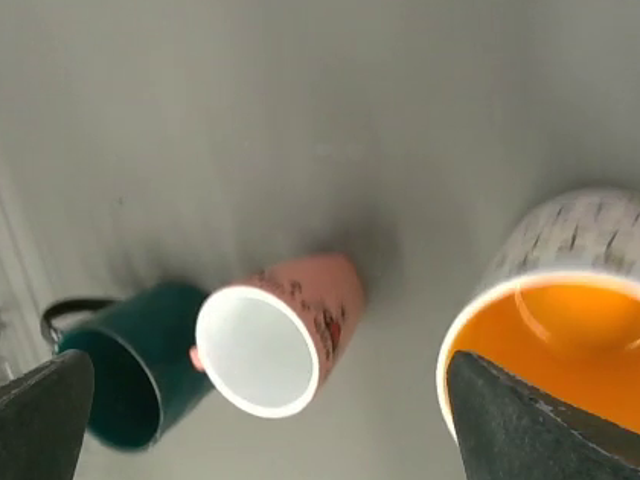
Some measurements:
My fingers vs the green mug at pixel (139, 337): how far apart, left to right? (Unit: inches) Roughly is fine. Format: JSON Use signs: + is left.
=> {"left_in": 3}
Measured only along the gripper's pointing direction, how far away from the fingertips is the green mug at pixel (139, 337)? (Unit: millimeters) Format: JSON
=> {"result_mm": 117}
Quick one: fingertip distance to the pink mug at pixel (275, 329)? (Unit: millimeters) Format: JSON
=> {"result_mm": 136}
